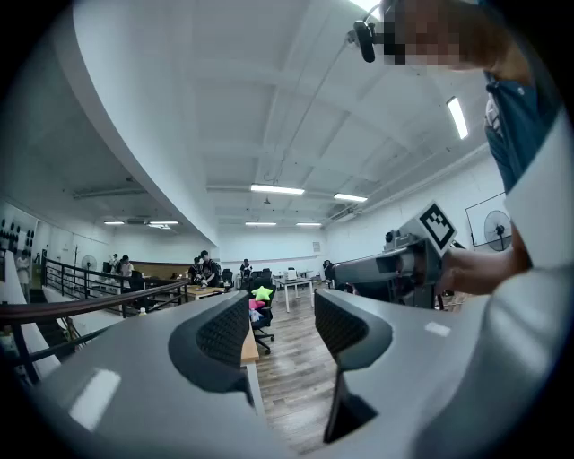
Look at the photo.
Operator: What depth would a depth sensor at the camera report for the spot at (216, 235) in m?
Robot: 5.50
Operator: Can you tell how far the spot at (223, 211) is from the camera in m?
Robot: 5.22
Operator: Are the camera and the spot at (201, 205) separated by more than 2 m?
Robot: Yes.
